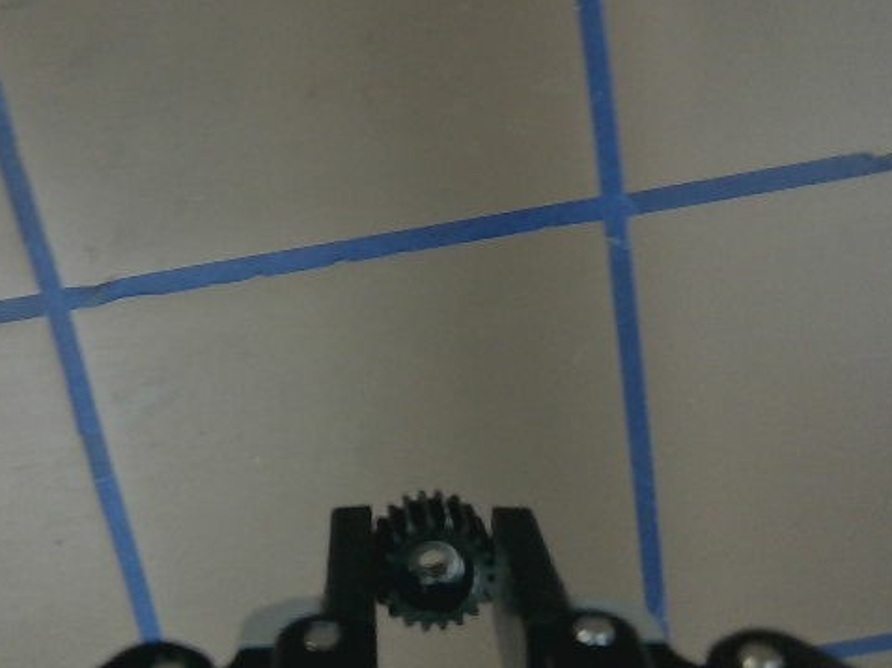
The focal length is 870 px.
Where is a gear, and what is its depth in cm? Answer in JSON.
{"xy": [432, 540], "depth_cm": 14.3}
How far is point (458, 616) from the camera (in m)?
0.141
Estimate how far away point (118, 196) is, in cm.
35.7
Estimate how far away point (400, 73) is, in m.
0.346
